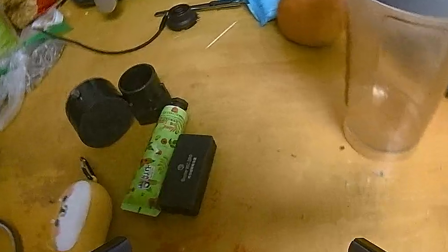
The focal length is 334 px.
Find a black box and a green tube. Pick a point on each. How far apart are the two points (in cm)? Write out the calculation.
Black box: pixel (187, 172), depth ~ 26.6 cm
Green tube: pixel (156, 157), depth ~ 27.5 cm
Gap in the image plane ~ 3.1 cm
Depth gap = 27.5 - 26.6 = 0.9 cm
Total distance = sqrt(gap in the image plane**2 + depth gap**2) = sqrt(3.1**2 + 0.9**2) = 3.2 cm
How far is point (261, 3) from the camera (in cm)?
36.1
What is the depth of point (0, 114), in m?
0.369
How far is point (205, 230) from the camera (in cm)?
25.5
